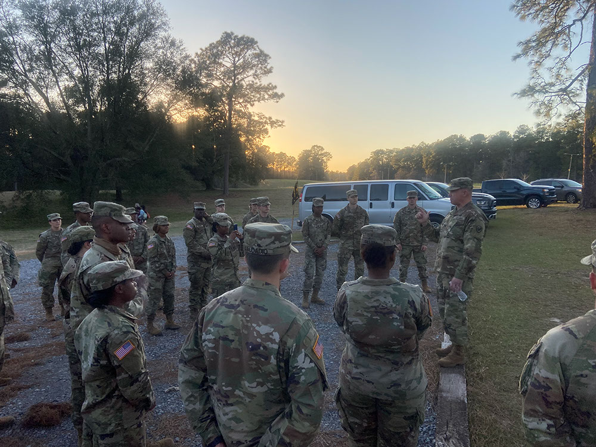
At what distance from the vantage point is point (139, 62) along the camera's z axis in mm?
25844

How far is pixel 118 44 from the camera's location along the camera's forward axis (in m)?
24.8

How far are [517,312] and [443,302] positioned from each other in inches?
92.5

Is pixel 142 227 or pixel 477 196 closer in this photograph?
pixel 142 227

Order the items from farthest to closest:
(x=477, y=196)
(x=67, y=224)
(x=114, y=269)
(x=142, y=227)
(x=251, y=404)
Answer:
1. (x=67, y=224)
2. (x=477, y=196)
3. (x=142, y=227)
4. (x=114, y=269)
5. (x=251, y=404)

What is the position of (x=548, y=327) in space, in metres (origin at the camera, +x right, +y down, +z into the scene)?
(3.75, 1.56, 5.14)

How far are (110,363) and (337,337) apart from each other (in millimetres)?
3631

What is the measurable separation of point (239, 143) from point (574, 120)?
87.7 feet

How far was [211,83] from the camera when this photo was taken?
31.8 metres

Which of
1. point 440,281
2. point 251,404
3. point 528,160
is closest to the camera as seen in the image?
point 251,404

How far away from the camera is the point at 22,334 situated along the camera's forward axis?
562cm

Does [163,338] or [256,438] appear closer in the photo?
[256,438]

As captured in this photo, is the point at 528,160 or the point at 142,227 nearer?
the point at 142,227

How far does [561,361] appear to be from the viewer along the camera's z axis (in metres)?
1.54

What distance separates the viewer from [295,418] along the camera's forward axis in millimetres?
1566

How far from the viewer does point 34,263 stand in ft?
36.2

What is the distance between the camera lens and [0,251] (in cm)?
495

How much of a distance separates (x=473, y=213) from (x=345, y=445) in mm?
2953

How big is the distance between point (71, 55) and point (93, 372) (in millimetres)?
28691

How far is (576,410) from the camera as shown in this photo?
155 cm

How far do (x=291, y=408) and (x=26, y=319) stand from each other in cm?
695

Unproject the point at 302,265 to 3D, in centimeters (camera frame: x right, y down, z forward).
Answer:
(13, 125, 1021)

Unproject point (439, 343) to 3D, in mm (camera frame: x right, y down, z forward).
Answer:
(2031, 1723, 4934)
